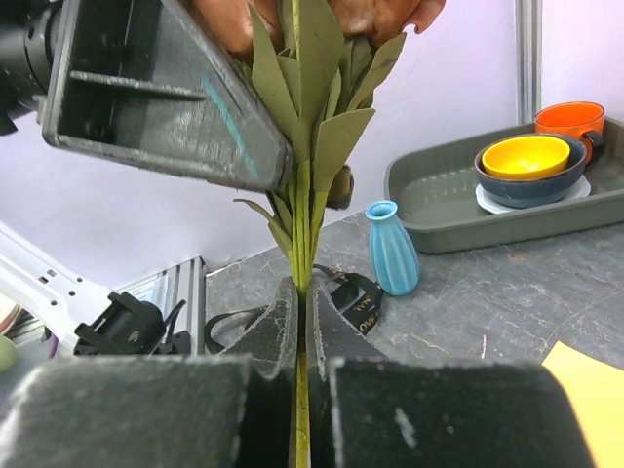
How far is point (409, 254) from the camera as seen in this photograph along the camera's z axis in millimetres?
469

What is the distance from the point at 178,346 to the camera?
1.753 feet

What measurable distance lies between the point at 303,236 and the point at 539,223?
1.511 feet

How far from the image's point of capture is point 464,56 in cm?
69.0

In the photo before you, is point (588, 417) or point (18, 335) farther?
point (18, 335)

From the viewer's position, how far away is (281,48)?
0.118 m

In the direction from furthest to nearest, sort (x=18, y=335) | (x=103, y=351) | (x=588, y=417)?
(x=18, y=335) > (x=103, y=351) > (x=588, y=417)

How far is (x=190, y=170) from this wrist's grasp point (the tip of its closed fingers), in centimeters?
6.3

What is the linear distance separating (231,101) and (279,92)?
0.015 meters

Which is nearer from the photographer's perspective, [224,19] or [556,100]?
[224,19]

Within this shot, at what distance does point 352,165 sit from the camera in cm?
74.2

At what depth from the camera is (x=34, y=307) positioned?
388 millimetres

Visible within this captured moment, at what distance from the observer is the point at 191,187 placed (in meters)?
0.687

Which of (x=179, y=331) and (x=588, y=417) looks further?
(x=179, y=331)

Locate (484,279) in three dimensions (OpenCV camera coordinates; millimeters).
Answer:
(221, 57, 482)

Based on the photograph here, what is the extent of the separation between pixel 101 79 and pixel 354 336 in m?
0.112

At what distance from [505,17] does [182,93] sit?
0.762m

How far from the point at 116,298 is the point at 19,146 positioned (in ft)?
1.193

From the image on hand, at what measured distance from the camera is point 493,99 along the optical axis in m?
0.744

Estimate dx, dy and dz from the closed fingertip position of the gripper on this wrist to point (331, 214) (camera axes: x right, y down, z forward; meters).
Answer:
(0.044, -0.061, 0.591)

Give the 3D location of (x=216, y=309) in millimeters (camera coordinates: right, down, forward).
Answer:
(-148, 119, 606)

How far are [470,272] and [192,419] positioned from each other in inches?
20.40

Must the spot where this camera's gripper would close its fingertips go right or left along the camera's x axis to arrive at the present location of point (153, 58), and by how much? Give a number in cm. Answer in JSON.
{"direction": "left", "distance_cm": 5.0}

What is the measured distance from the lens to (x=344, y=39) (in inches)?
4.67

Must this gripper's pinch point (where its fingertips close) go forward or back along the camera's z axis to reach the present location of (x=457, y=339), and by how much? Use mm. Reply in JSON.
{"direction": "forward", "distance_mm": 274}

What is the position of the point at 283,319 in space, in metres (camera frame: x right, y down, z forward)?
(-0.007, 0.022, 0.101)

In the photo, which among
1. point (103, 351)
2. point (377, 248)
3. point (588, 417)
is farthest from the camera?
point (377, 248)
